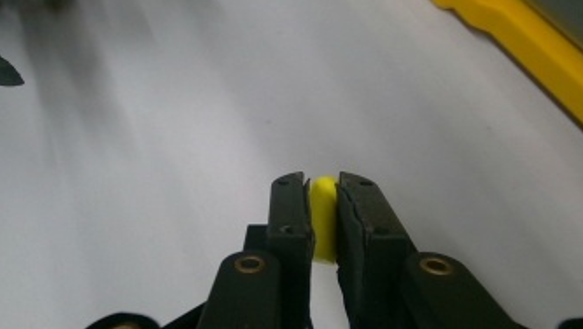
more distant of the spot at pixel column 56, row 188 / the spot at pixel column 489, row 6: The spot at pixel column 56, row 188
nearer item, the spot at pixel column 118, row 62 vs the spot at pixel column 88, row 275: The spot at pixel column 88, row 275
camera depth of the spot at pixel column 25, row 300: 17.9 cm
